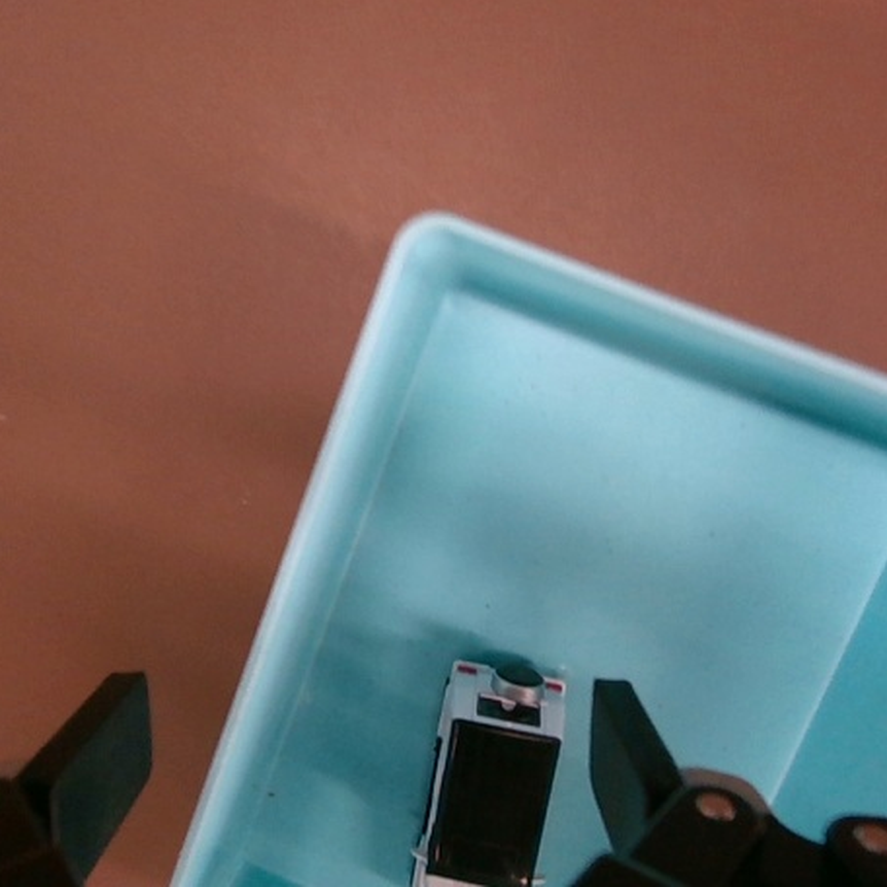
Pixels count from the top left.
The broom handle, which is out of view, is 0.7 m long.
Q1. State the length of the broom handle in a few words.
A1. 0.7 m

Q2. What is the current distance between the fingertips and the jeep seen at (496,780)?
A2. 15.4 centimetres.

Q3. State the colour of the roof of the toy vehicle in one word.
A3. black

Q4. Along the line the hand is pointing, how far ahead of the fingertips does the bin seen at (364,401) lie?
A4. 9.3 centimetres.

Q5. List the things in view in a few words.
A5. toy car, plastic bin, gripper fingers, brown surface

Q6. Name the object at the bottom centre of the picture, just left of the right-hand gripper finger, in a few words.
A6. toy car

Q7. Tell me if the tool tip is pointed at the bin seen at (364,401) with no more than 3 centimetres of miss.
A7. No.

